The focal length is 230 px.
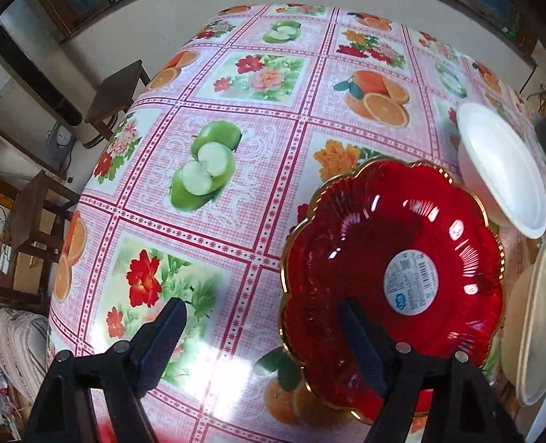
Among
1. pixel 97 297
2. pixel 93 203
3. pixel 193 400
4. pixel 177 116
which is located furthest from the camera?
pixel 177 116

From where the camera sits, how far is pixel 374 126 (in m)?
0.170

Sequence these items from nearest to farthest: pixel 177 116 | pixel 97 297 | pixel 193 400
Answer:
pixel 193 400
pixel 97 297
pixel 177 116

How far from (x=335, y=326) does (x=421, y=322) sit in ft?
0.209

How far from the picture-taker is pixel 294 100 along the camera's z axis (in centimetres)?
18.5

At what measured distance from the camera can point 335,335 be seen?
0.370 ft

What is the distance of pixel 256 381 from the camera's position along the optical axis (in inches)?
4.56

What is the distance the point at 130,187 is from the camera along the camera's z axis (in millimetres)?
163

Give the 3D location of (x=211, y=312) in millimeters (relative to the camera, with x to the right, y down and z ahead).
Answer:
(-39, 58, 132)

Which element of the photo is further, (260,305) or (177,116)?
(177,116)

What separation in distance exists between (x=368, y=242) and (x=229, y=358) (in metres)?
0.114

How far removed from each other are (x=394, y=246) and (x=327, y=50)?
0.240 meters

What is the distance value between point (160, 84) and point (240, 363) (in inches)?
11.16

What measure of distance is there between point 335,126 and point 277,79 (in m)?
0.083

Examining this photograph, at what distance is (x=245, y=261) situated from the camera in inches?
5.58

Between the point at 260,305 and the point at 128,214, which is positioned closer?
the point at 260,305

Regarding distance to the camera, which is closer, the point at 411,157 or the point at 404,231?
the point at 404,231

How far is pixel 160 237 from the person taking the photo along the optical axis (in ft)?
0.496

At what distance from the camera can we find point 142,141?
177 millimetres

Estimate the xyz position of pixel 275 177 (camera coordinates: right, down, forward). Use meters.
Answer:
(0.002, -0.031, 0.160)

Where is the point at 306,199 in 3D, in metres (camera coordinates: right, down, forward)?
(0.023, -0.015, 0.152)

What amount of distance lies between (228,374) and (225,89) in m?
0.244

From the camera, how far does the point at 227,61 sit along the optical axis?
216 mm
